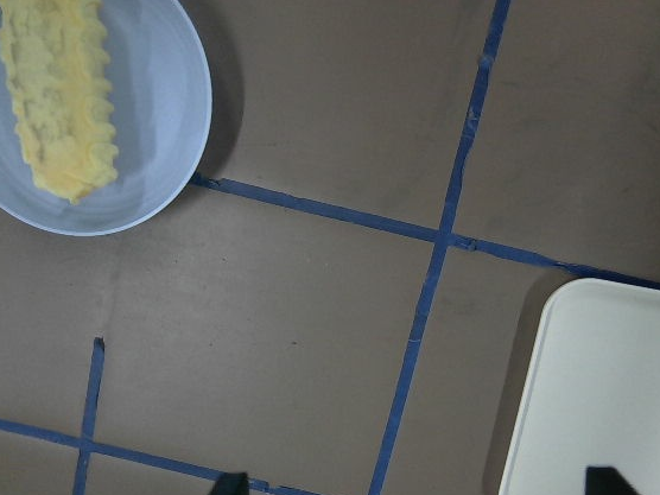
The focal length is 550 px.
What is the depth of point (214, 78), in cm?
40.8
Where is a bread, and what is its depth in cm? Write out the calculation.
Pixel: (55, 94)
Opposite edges: (12, 103), (109, 94)
Apparent size = √((109 − 12)² + (103 − 94)²) = 97 px
Physical size ≈ 6.3 cm
Distance = focal length × physical size / apparent size = 550 × 6.3 / 97 = 35.7 cm
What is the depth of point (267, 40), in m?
0.401
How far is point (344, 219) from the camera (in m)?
0.422
